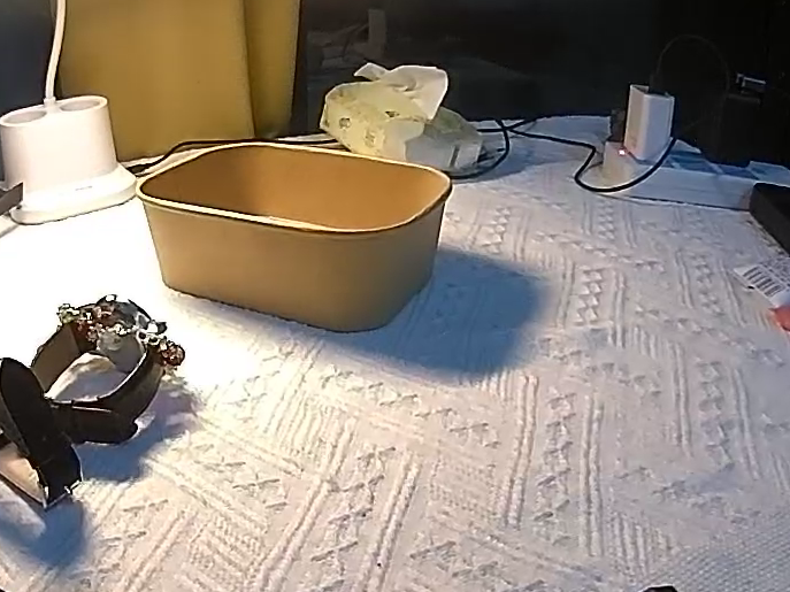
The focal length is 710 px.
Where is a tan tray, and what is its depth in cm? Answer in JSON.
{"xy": [307, 235], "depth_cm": 31.6}
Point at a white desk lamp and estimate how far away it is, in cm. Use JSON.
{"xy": [58, 147], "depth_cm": 50.0}
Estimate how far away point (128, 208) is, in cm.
50.4
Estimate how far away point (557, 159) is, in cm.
58.9
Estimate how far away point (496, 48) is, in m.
0.708
